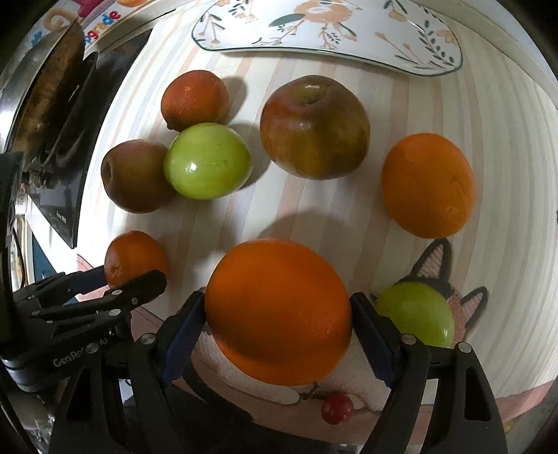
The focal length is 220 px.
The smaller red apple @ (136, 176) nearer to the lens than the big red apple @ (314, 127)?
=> Nope
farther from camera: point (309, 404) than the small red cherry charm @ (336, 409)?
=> Yep
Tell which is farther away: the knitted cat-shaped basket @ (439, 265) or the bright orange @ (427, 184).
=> The knitted cat-shaped basket
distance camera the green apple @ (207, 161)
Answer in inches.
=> 4.6in
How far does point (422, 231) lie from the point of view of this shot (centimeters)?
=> 10.2cm
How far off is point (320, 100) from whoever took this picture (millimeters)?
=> 91mm
